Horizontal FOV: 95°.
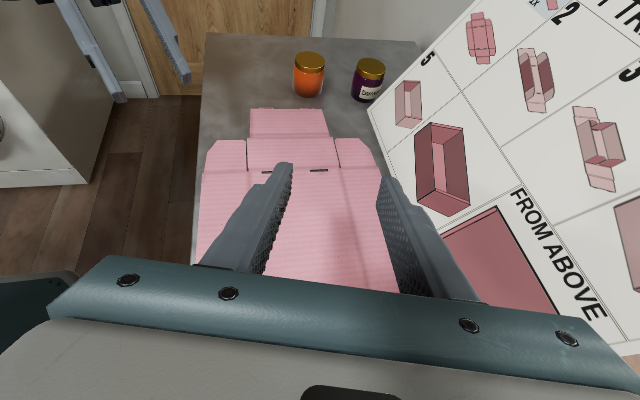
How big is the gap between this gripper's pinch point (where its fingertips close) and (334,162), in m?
0.250

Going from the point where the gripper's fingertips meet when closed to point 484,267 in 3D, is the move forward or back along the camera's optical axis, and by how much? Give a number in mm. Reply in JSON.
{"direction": "forward", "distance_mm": 111}

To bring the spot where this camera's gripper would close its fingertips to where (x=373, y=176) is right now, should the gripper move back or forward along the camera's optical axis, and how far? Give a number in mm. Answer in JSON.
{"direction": "forward", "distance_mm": 240}

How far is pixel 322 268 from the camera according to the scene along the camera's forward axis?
355 millimetres

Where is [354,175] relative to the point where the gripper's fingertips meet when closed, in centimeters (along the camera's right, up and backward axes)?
(4.1, 2.6, -23.6)

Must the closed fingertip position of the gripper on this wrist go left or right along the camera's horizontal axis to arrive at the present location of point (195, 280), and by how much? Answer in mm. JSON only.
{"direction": "left", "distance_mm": 42}

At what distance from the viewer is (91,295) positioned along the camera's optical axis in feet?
0.214

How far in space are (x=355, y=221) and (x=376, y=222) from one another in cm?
2.9

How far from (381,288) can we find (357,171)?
0.178 metres

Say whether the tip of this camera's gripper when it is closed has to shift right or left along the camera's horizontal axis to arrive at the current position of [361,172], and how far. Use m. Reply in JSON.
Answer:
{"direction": "right", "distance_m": 0.052}

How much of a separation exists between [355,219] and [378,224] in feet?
0.105

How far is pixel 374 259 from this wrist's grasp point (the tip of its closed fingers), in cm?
19.3

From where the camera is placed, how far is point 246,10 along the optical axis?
133.9 centimetres

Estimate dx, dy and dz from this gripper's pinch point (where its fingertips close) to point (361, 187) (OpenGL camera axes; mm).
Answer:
(50, 8, -225)

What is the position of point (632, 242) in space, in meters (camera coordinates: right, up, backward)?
(0.250, -0.034, -0.236)

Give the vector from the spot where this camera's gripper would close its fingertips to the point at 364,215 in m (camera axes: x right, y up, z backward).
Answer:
(0.050, -0.032, -0.198)

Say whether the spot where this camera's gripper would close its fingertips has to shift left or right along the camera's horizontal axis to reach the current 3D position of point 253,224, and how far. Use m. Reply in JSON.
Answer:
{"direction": "left", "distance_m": 0.038}

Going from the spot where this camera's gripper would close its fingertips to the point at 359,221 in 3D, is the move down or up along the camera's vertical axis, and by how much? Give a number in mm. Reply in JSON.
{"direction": "down", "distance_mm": 39}

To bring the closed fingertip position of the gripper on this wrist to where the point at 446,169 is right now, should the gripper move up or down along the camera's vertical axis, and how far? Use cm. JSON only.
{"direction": "up", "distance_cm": 2.9}

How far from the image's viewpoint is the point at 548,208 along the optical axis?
0.285 meters
